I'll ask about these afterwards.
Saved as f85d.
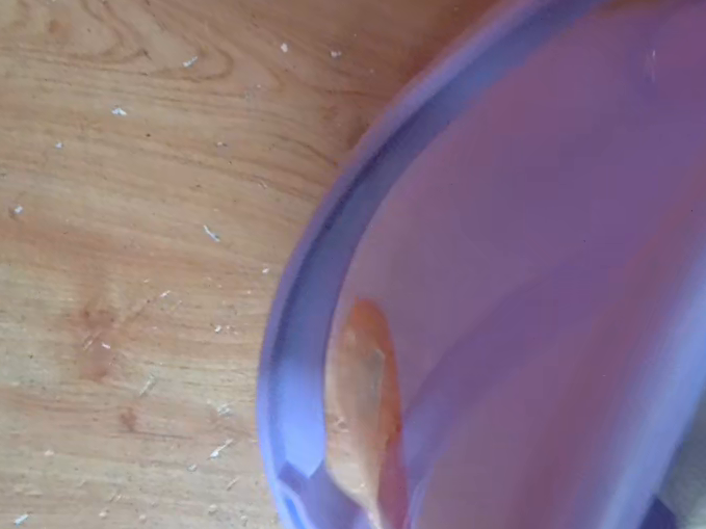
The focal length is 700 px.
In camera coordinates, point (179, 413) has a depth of 27.7 cm.
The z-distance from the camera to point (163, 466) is 27.7 cm.
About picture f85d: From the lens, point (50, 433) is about 27.2 cm away.
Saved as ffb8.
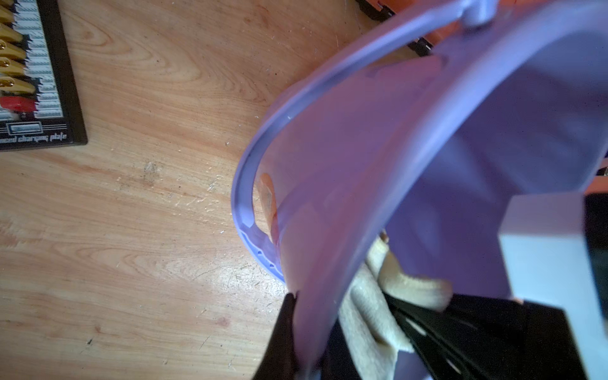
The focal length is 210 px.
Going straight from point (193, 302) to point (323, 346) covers 25.9 cm.
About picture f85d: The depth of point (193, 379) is 27.7 cm.
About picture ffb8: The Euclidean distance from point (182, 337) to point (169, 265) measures 8.7 cm.
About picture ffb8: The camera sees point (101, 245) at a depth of 23.2 cm.
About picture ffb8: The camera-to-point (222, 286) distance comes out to 26.6 cm.
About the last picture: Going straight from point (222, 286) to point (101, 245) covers 13.6 cm.
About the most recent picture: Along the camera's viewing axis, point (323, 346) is 6.3 cm out.
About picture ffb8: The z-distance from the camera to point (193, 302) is 25.9 cm.
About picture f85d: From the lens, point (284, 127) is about 27.7 cm away.
